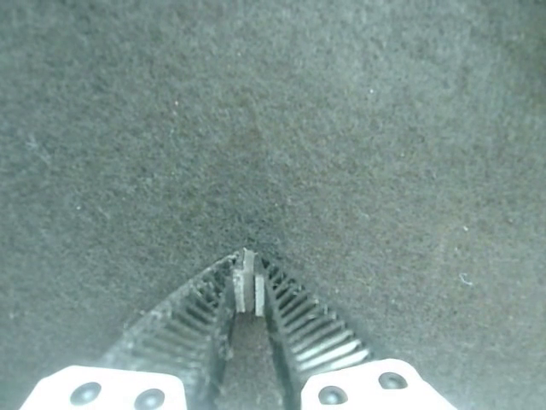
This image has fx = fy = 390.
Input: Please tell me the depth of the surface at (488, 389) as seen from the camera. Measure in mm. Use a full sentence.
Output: The picture puts the surface at (488, 389) at a depth of 124 millimetres.
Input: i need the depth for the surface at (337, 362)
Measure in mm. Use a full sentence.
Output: The surface at (337, 362) has a depth from the camera of 102 millimetres.
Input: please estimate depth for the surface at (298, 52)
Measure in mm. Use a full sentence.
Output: Relative to the camera, the surface at (298, 52) sits at a depth of 129 millimetres.
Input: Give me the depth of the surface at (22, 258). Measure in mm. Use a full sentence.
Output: The scene depth at the surface at (22, 258) is 141 millimetres.
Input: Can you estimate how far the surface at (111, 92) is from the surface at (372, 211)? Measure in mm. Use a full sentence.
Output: The estimated distance from the surface at (111, 92) to the surface at (372, 211) is 99 millimetres.
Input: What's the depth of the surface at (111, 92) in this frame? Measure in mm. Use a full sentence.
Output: Judging by eye, the surface at (111, 92) is 132 millimetres from the camera.
